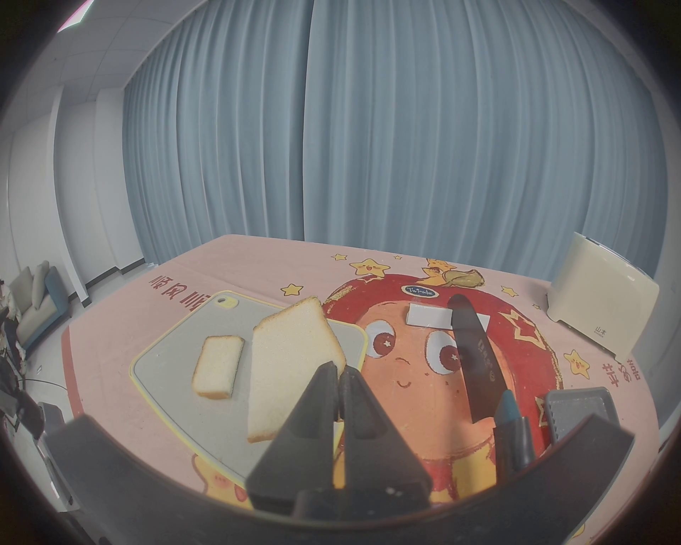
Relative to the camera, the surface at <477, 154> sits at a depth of 23.6 in.
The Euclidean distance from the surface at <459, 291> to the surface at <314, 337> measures 12.2 in.
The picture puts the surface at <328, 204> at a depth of 37.3 in.
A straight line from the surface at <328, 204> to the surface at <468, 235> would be 28.7 in long.
